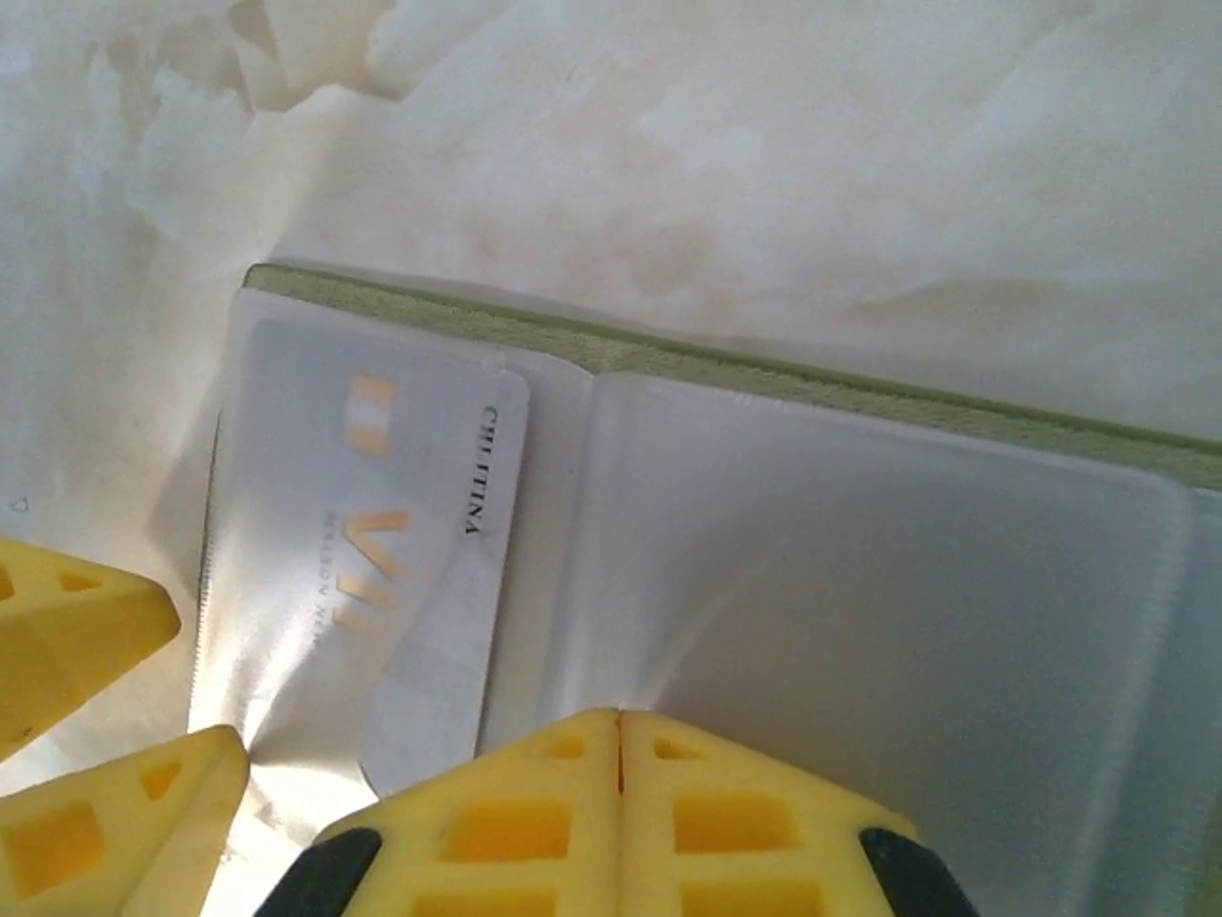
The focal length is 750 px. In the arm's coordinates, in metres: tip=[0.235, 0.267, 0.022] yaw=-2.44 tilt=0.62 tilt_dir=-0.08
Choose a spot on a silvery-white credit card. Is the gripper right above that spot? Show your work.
Silvery-white credit card: at (371, 449)
Going straight down, the gripper lands at: (649, 723)
Gap right in the image: about -0.044 m
Gap up in the image: about 0.037 m
Image right, in the arm's axes = (cos(yaw), sin(yaw)) = (cos(-2.44), sin(-2.44)) = (-0.764, -0.645)
Image up, in the arm's axes = (-sin(yaw), cos(yaw)) = (0.645, -0.764)
Move = gap right * image right + gap up * image up = -0.044 * (-0.764, -0.645) + 0.037 * (0.645, -0.764) = (0.057, 0.000) m
New position = tip + move = (0.235, 0.267) + (0.057, 0.000) = (0.292, 0.267) m
Length of the move = sqrt(0.057^2 + 0.000^2) = 0.057 m
Lined up (within 0.02 m)? 0.057 >= 0.02, so no
